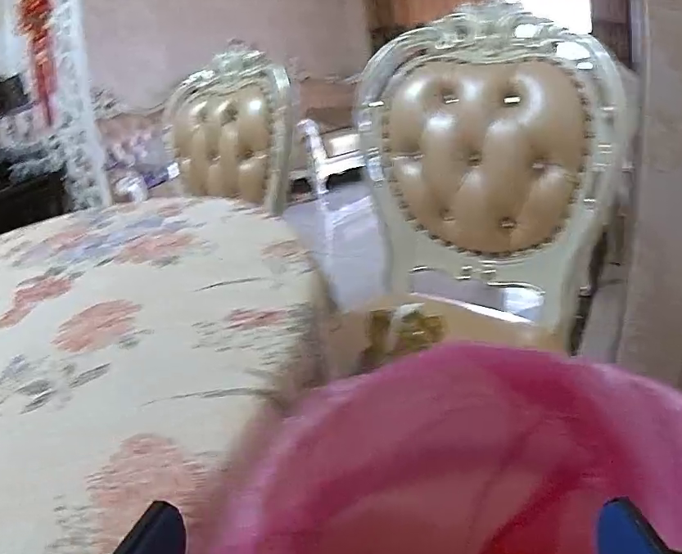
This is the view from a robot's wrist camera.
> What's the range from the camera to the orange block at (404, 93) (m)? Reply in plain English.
I don't see an orange block.
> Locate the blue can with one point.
I can't tell, because I don't see any blue can.
